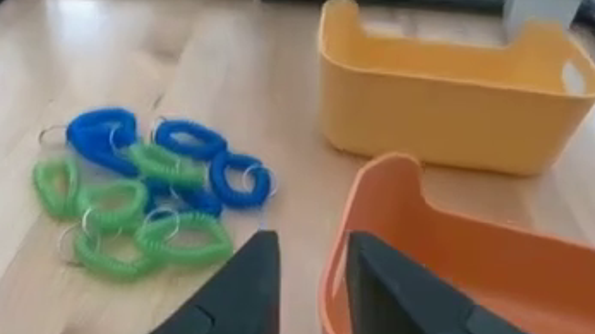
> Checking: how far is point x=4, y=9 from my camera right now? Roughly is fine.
25 inches
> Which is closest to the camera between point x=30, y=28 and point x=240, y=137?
point x=240, y=137
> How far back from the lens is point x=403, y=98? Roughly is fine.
16 inches
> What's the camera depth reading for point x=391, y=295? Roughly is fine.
3 inches
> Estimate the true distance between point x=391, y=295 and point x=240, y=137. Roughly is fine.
15 inches
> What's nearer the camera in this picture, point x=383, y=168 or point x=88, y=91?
point x=383, y=168
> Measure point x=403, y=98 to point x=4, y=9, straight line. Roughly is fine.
20 inches
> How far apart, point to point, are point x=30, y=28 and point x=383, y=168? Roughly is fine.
19 inches
